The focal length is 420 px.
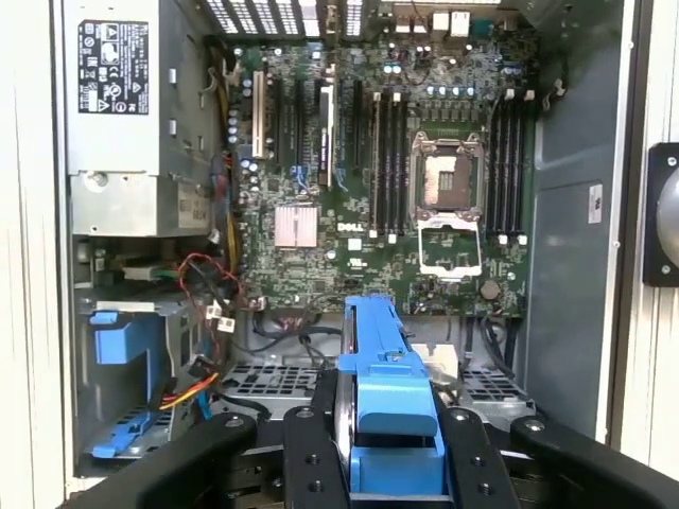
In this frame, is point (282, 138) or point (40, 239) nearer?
point (40, 239)

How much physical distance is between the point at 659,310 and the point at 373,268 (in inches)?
13.34

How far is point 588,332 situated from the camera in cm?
32.5

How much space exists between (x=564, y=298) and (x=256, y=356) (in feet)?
1.06

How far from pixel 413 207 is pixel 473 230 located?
0.224 feet

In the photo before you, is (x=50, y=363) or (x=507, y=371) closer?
(x=50, y=363)

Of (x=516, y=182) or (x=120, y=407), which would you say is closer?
(x=120, y=407)

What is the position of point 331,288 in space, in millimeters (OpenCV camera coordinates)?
(-11, 35, 453)

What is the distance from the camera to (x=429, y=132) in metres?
0.44

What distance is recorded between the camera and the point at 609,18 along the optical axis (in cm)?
30.7

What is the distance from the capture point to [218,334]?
40.9 cm

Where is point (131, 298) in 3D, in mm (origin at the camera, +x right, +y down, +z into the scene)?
(-165, 33, 323)

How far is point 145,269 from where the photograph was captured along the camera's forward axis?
1.207 feet

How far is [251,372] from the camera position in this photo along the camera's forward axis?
1.442 feet

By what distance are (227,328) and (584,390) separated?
0.32 m

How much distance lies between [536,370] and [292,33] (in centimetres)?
42.8

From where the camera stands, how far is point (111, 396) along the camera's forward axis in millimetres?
365

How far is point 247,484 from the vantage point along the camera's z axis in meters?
0.09

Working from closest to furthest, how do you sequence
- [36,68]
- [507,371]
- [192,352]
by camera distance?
[36,68] → [192,352] → [507,371]

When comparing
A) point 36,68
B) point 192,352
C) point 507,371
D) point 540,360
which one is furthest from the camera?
point 507,371

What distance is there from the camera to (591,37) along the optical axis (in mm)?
333

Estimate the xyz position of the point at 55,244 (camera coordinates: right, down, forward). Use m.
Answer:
(-0.209, -0.009, 0.301)

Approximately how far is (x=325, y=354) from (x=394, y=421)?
0.38m
